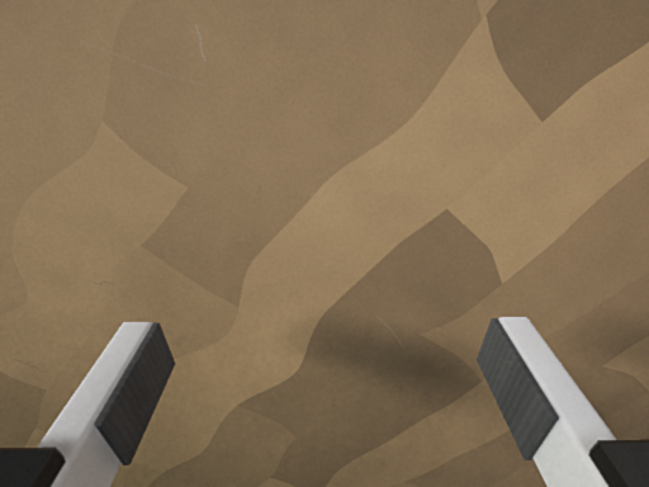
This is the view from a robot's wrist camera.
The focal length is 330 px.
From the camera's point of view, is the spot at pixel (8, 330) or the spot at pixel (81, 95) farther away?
the spot at pixel (8, 330)

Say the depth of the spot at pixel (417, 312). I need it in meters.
0.133 m

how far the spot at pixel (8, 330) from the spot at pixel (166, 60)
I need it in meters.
0.129 m

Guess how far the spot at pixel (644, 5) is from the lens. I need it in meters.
0.090 m

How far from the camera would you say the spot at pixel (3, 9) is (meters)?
0.088 m

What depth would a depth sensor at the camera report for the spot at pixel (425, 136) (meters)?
0.104 m

